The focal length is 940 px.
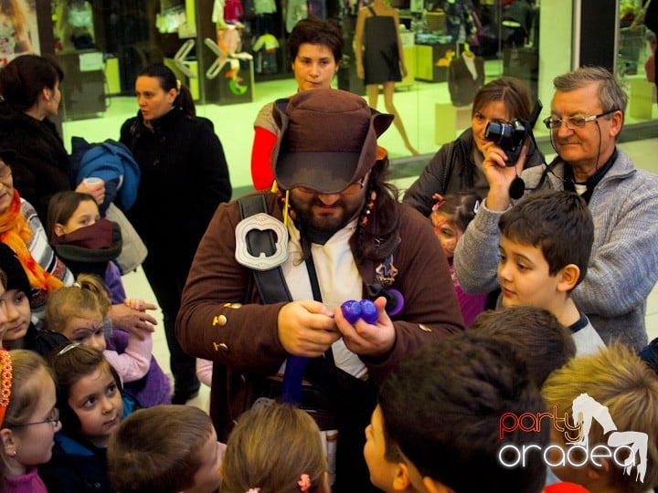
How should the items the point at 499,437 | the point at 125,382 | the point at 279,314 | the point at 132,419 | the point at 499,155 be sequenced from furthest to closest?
the point at 125,382 > the point at 499,155 > the point at 132,419 > the point at 279,314 > the point at 499,437

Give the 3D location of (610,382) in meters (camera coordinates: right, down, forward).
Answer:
(0.61, 0.30, 2.03)

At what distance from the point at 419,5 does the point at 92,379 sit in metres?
6.46

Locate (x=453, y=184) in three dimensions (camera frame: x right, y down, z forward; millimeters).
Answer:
(484, -239, 3650)

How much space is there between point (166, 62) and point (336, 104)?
5.65m

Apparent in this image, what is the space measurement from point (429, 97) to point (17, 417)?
6.93m

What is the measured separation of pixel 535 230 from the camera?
2557 mm

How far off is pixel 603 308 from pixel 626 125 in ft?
26.7

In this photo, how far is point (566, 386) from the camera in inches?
80.5

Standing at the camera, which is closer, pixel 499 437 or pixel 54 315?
pixel 499 437

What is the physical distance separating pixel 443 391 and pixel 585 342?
1.13 metres

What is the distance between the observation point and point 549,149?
9242 millimetres

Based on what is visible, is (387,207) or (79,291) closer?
(387,207)

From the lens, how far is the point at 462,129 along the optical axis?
30.0ft

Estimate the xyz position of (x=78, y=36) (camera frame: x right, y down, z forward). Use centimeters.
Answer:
(-187, -157, 702)

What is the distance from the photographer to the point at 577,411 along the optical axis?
1993 mm

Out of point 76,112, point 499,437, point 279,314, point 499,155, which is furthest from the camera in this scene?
point 76,112

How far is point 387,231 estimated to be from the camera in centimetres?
220

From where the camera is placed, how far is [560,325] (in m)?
2.28

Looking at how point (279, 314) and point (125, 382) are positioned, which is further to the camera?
point (125, 382)

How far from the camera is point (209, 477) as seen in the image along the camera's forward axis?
240 cm

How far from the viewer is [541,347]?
2195 millimetres

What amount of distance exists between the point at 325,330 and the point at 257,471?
13.4 inches
